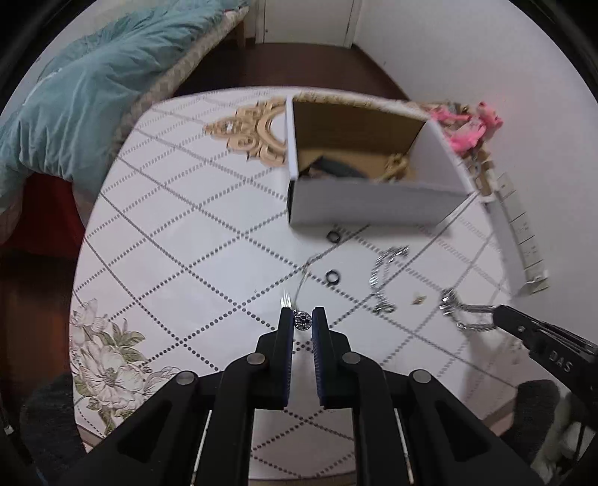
**Say the depth of the table at (x=187, y=224). Give it in centimetres. Tell me briefly.**
21.3 centimeters from the camera.

**How far does the camera sit from the open white cardboard box at (x=373, y=202) (centimetres)? Answer in a sentence.**
I'd say 19.1 centimeters.

**Compute the depth of the spot at pixel (x=147, y=345) in camera coordinates. Give it in centimetres. Tell me briefly.**
Depth: 16.3 centimeters.

